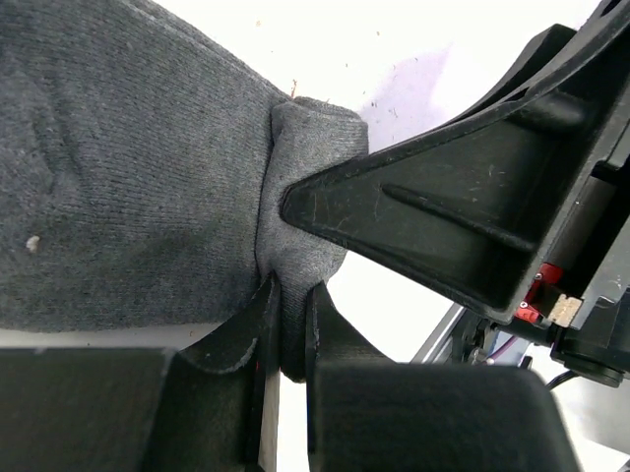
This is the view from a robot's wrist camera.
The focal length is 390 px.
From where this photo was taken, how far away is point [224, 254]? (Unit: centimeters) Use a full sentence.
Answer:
In this image, the depth of point [224, 254] is roughly 13.7 cm.
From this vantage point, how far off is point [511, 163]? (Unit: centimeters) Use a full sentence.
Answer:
The distance from the camera to point [511, 163] is 11.7 cm.
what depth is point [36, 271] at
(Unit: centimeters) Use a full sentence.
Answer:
The camera is separated from point [36, 271] by 9.2 cm.
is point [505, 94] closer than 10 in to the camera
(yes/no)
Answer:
Yes.
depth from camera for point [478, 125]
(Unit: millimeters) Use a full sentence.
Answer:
Looking through the camera, point [478, 125] is about 113 mm away.
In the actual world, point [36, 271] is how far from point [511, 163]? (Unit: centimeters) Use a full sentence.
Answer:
In the real scene, point [36, 271] and point [511, 163] are separated by 13.4 cm, point to point.
